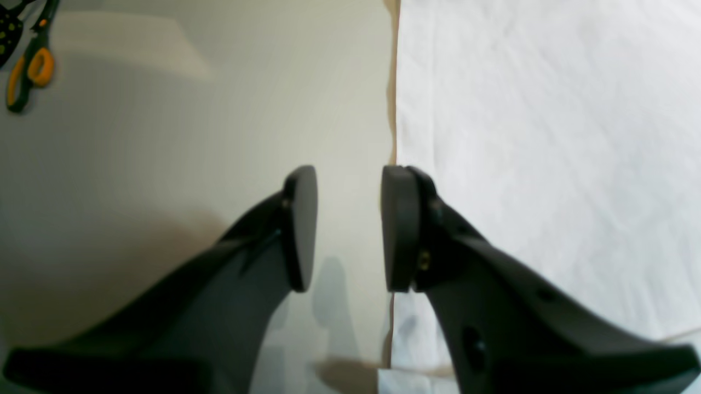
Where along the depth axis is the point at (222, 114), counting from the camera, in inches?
It's about 11.1 in away.
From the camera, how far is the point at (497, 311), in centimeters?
6.3 cm.
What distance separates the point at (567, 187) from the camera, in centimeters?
19.8 cm from the camera.
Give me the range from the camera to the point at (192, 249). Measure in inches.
It's 9.9 in away.
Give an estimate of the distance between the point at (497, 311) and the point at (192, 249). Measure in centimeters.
It's about 25.3 cm.
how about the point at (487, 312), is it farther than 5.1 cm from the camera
yes
